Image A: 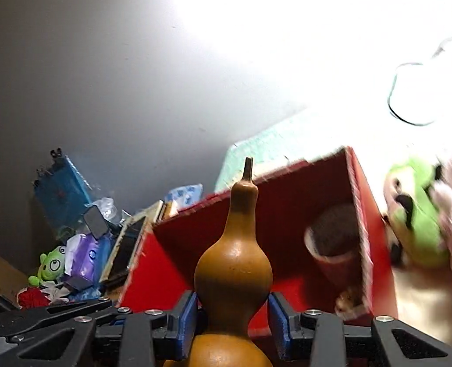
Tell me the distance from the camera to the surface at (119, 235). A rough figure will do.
898 mm.
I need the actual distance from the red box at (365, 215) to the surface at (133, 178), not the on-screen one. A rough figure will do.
815 mm.
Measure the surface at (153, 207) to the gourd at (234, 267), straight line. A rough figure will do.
687 mm.
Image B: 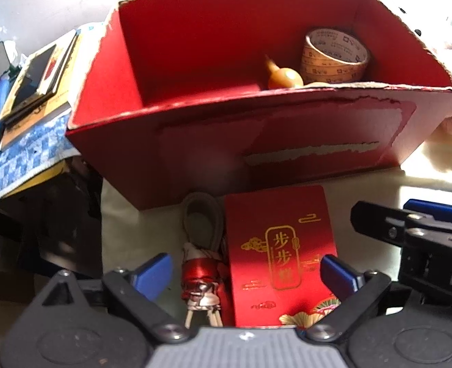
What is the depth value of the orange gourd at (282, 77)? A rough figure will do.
265 mm.
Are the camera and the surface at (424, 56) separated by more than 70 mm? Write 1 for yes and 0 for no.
1
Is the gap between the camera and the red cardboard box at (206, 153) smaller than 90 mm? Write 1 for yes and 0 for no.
0
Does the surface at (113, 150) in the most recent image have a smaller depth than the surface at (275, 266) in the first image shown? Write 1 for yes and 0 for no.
1
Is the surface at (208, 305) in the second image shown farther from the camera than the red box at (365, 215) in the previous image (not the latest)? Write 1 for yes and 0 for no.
0
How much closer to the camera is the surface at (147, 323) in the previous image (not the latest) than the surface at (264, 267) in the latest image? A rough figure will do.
87 mm.
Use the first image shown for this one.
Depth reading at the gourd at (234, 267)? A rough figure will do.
138 mm.
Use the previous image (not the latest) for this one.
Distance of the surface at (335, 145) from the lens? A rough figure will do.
574 mm.
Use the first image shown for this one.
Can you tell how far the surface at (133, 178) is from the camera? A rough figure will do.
967 mm.
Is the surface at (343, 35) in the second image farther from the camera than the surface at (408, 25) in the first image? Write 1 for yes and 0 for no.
0
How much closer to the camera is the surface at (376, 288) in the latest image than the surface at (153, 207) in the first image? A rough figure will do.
726 mm.
